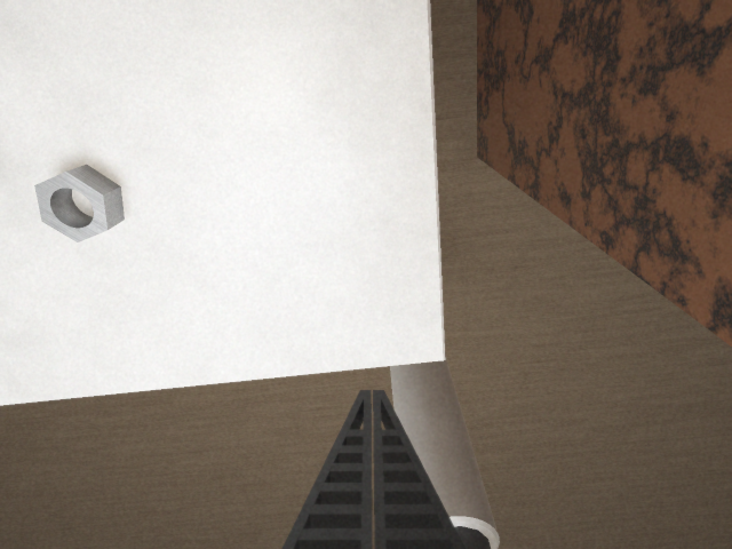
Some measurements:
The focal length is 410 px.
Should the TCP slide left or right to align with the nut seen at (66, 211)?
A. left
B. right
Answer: A
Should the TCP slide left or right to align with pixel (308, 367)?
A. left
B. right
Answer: A
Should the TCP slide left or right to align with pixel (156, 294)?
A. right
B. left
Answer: B
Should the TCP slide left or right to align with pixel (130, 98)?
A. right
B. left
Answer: B
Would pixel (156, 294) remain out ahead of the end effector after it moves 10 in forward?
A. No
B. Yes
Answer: A
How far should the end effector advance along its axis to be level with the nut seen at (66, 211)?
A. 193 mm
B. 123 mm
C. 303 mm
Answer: B
